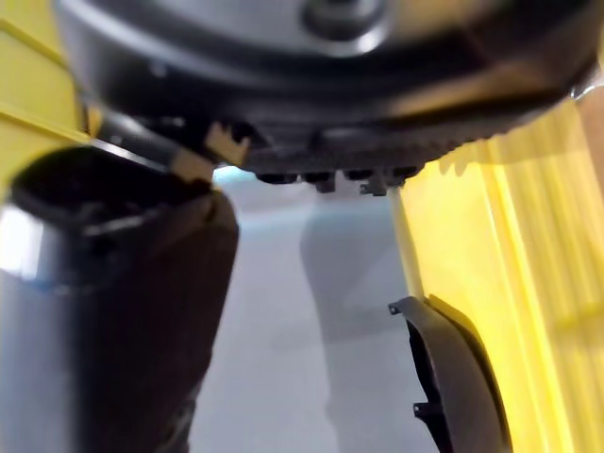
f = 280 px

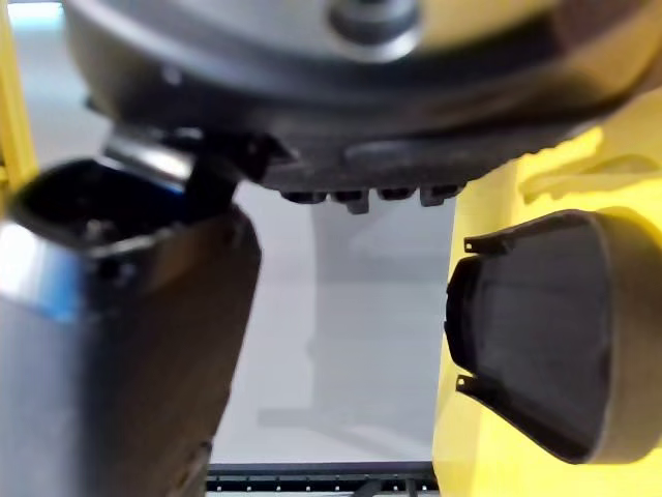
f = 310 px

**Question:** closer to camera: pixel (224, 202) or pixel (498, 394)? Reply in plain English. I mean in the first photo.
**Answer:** Pixel (224, 202) is closer.

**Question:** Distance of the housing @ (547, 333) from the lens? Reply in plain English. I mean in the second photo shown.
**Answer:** The depth is 19.7 cm.

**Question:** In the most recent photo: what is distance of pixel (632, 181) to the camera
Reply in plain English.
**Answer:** It's about 16.3 cm away.

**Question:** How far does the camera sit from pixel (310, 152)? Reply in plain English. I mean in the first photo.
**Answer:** Close to 6.7 cm.

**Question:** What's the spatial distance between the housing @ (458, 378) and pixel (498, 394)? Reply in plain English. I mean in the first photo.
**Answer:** ~2.6 cm

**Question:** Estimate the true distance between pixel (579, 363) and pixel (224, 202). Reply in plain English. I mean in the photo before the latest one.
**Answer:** Around 15.1 cm, point to point.

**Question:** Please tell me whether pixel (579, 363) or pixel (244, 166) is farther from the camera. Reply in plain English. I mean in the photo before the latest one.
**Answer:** pixel (579, 363)

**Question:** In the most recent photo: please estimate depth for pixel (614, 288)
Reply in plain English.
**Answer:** The camera is 15.0 cm from pixel (614, 288).

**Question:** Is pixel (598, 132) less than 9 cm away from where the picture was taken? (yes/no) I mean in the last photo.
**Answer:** No

